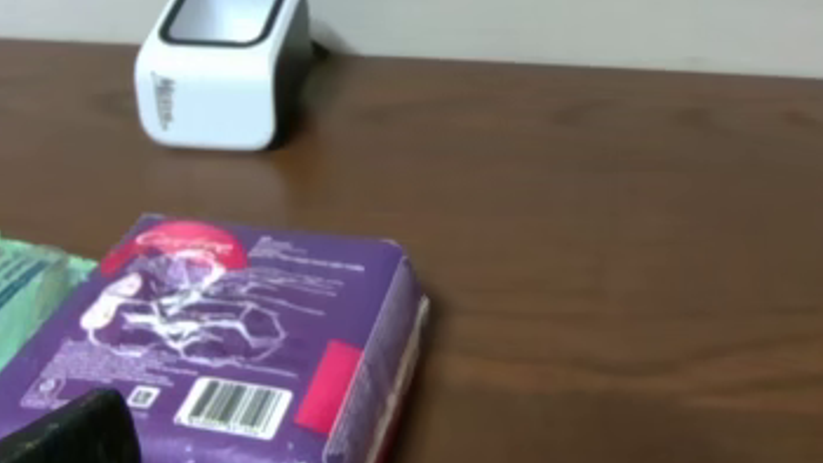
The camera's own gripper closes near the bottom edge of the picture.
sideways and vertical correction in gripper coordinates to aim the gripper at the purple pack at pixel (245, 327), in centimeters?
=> Move 9.1 cm to the left and 8.5 cm down.
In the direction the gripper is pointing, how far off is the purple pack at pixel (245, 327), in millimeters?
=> Approximately 144 mm.
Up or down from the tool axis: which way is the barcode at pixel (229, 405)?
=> In gripper coordinates, pointing straight at the barcode at pixel (229, 405) requires the gripper to move down.
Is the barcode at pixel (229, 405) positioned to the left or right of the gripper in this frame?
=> Left!
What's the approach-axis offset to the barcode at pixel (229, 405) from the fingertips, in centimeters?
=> I'd say 11.1 cm.
